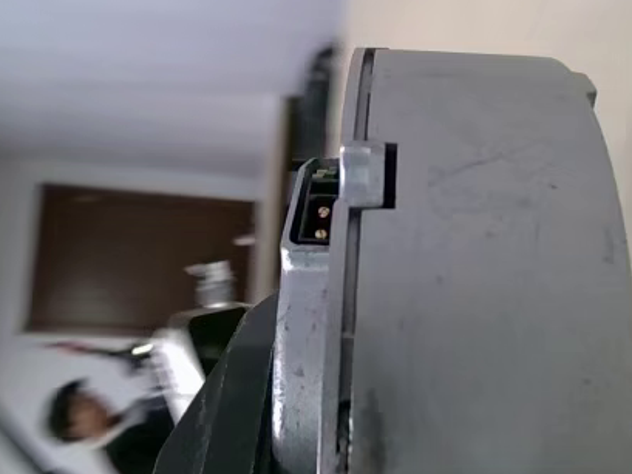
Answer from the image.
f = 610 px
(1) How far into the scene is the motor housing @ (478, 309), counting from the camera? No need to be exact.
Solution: 6 cm
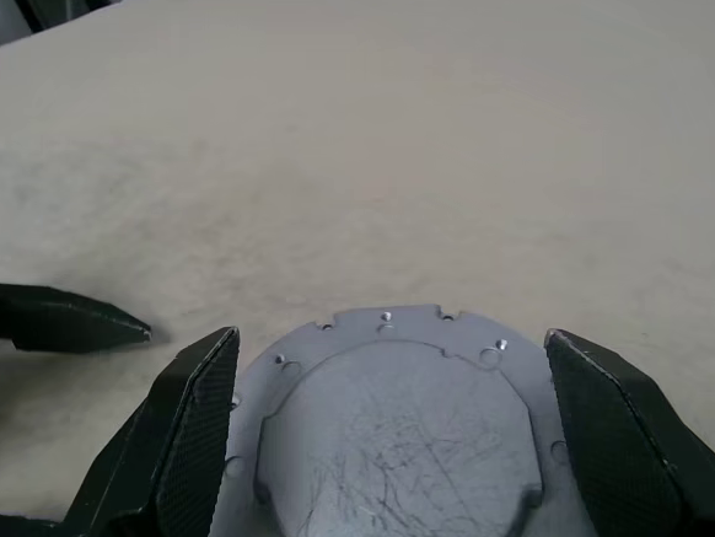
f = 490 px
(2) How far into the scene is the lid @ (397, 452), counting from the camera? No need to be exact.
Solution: 9 cm
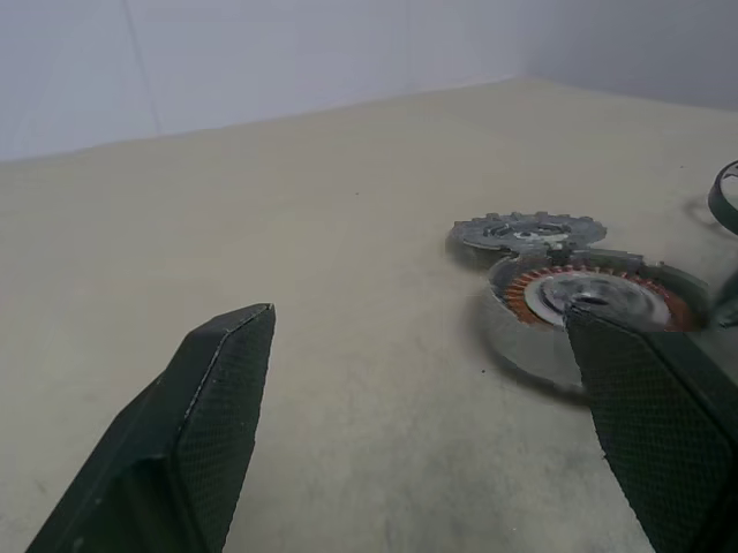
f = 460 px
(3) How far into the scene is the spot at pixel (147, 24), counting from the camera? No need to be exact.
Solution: 55 cm
